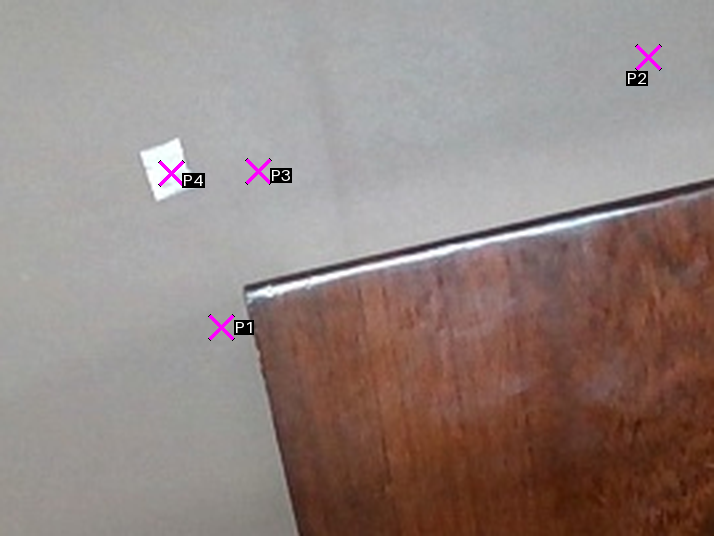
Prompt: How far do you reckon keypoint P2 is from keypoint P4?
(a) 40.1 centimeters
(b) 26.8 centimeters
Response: b

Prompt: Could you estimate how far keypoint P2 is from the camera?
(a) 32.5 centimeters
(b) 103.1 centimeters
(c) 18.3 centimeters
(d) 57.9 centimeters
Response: d

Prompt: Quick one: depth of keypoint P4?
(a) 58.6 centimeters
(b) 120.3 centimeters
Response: a

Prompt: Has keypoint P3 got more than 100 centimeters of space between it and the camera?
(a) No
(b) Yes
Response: a

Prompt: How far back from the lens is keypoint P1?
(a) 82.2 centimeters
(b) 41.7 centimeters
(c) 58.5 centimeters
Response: c

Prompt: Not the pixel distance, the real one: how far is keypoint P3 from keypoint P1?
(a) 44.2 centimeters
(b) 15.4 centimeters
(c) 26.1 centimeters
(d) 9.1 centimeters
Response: d

